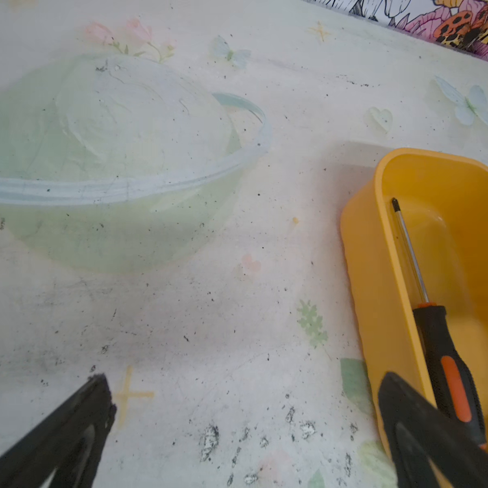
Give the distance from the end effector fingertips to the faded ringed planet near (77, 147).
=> About 218 millimetres
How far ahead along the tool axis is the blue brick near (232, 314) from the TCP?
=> Not visible
